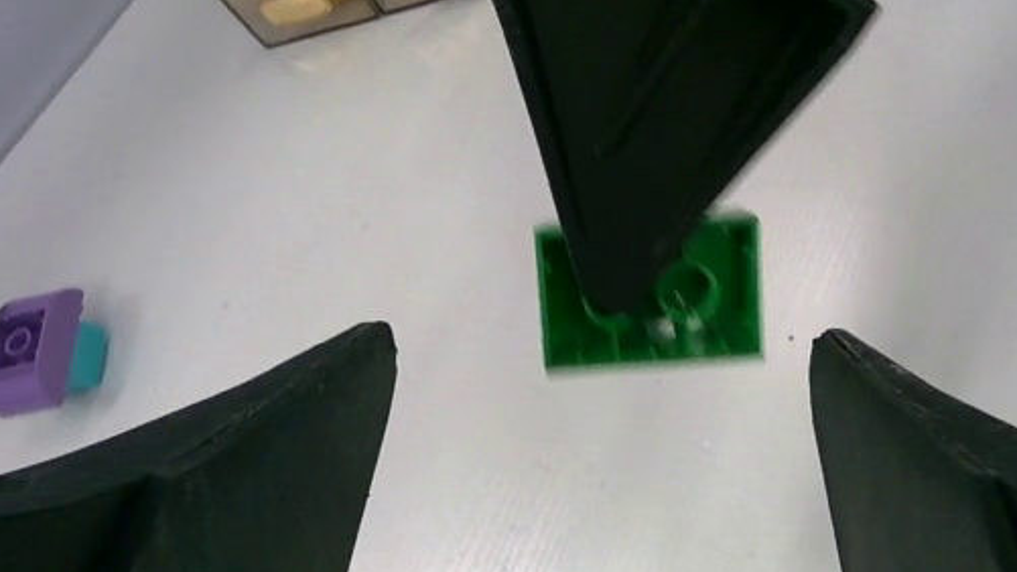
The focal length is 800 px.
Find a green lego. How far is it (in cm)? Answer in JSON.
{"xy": [703, 313], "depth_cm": 17.4}
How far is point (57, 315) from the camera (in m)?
0.389
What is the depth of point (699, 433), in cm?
34.5
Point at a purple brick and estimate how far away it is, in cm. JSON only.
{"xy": [35, 331], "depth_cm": 38.8}
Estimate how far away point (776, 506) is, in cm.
32.7
